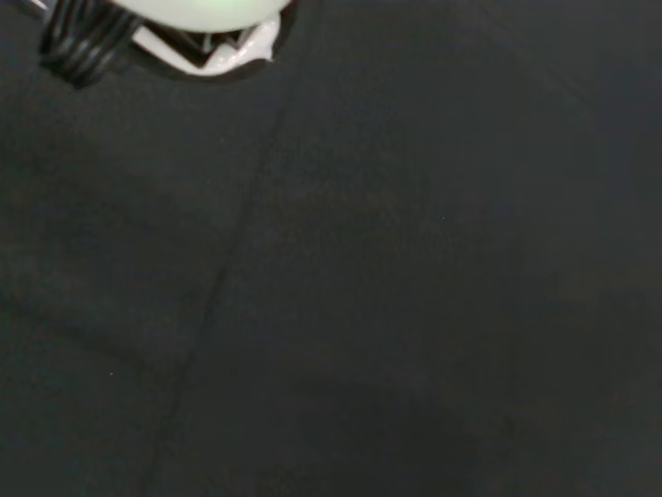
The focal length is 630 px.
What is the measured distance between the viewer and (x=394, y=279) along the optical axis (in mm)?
393

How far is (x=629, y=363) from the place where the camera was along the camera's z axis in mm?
521

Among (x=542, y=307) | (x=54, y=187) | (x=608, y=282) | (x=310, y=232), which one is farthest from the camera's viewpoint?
(x=608, y=282)

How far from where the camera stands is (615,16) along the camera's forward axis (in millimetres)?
733

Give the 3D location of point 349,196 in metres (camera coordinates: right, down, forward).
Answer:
(0.009, -0.033, 0.392)

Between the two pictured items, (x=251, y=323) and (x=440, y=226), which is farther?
(x=440, y=226)

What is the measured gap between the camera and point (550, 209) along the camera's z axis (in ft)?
1.719

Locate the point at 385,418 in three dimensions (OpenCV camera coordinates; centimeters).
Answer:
(2.9, 9.5, 35.4)

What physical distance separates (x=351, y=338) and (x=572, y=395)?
0.661 ft

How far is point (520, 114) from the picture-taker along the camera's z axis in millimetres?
543

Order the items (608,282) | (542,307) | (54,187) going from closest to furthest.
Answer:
(54,187), (542,307), (608,282)

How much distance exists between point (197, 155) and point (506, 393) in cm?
25.1

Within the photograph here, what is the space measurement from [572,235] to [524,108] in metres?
0.117

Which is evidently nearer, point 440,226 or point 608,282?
point 440,226

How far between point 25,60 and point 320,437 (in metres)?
0.230

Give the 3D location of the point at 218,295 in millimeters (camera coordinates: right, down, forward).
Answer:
(-58, 23, 316)

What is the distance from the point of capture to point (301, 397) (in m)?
0.326

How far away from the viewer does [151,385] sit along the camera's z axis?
0.283 meters

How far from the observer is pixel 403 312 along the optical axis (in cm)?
38.9

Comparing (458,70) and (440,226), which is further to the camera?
(458,70)

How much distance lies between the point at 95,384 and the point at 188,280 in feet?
0.215

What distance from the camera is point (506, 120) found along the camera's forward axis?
0.526m

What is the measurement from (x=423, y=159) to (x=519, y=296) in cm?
12.3
